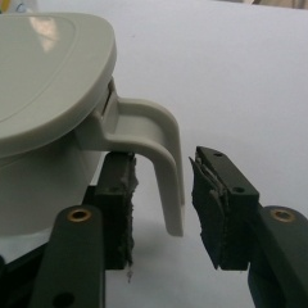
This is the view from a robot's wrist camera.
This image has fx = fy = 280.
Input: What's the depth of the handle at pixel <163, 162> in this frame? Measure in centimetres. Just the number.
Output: 8.7
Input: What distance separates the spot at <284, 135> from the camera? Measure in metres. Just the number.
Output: 0.215
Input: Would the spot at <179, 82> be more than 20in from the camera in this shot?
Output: No.
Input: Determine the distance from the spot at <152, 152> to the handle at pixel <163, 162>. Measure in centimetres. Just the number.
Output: 0.5
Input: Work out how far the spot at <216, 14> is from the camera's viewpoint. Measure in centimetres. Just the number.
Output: 36.1
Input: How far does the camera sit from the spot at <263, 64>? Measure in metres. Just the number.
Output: 0.279
